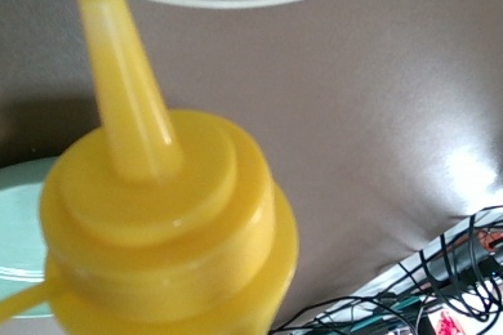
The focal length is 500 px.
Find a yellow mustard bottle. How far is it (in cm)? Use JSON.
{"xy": [169, 227], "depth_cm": 7.9}
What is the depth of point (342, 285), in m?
0.677
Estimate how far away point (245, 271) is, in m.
0.085
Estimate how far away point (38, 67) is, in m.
0.202
